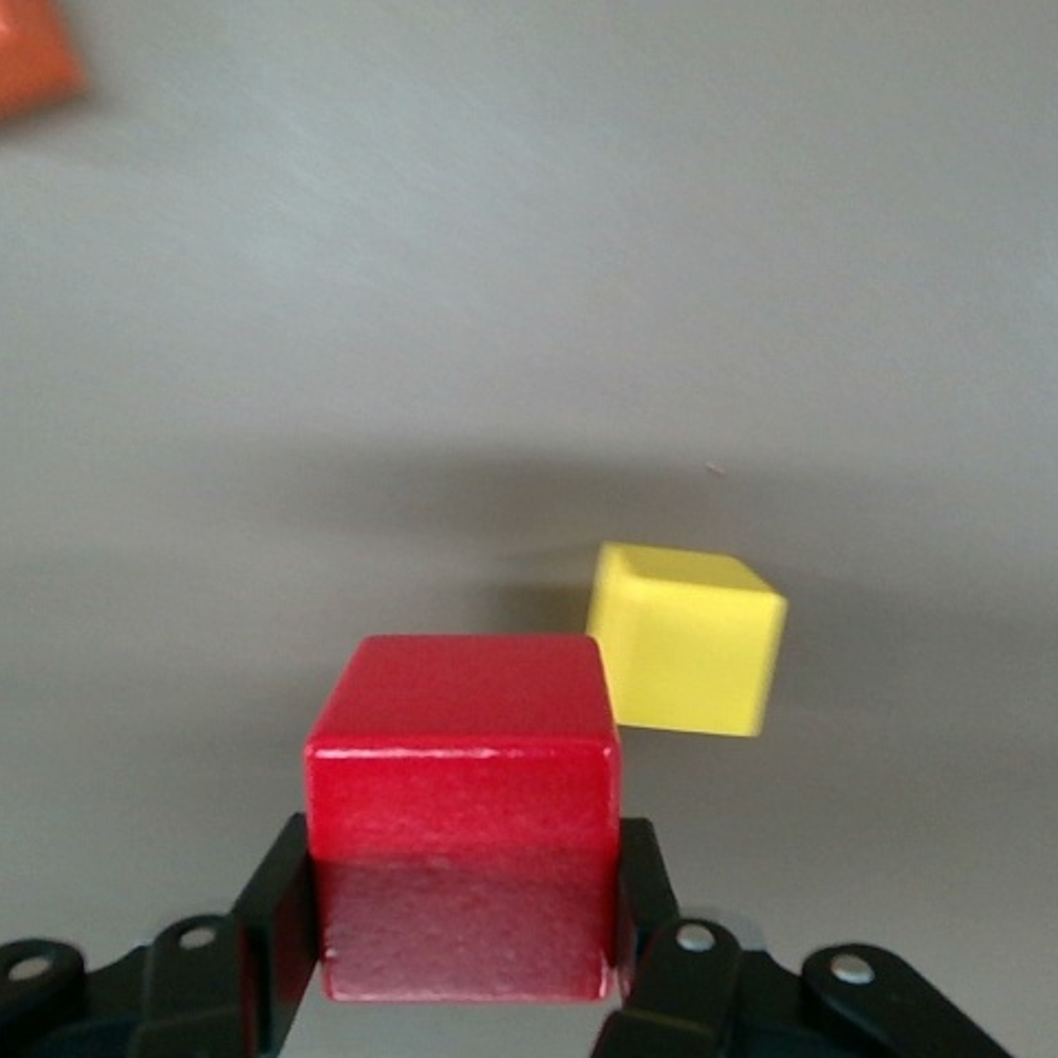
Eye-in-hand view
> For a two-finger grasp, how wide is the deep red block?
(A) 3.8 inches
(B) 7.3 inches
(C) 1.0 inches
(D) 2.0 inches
D
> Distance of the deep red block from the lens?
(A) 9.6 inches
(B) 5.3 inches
B
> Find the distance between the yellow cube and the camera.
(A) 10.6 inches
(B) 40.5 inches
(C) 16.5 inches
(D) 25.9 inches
A
